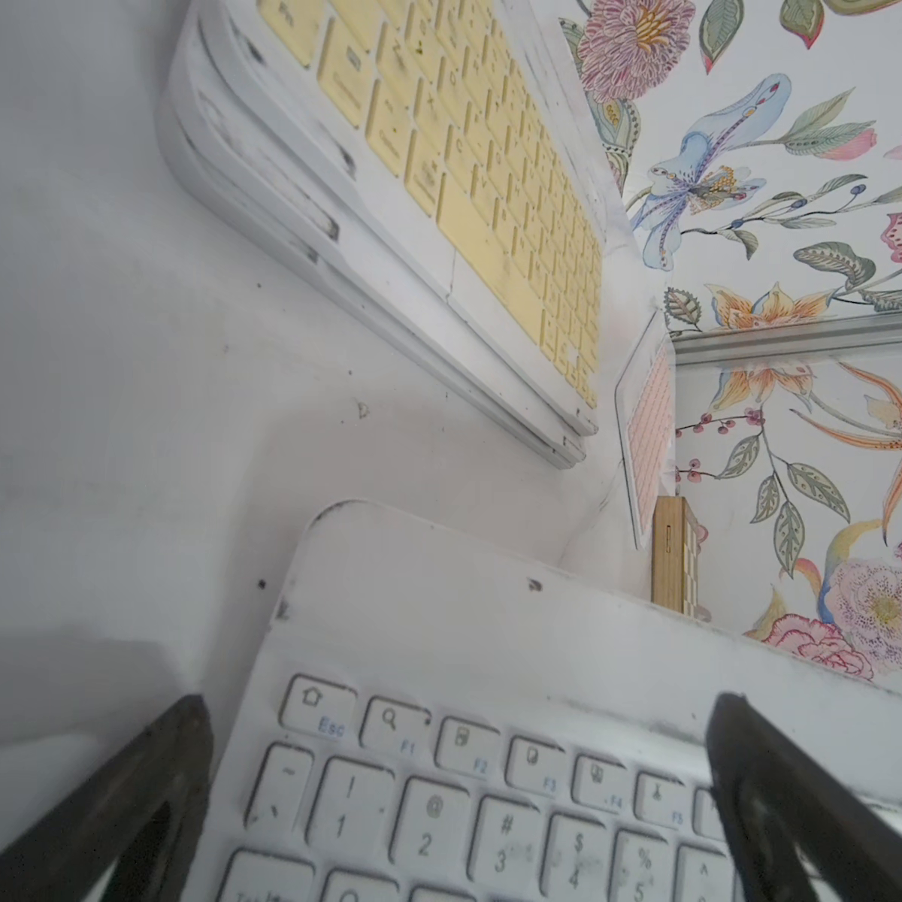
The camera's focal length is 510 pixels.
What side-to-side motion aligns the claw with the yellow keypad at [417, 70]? 0.5 inches left
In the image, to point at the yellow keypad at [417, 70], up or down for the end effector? up
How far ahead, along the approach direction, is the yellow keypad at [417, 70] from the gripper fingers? about 4.4 inches
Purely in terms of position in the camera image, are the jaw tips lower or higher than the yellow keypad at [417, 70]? lower
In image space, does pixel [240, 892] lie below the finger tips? yes
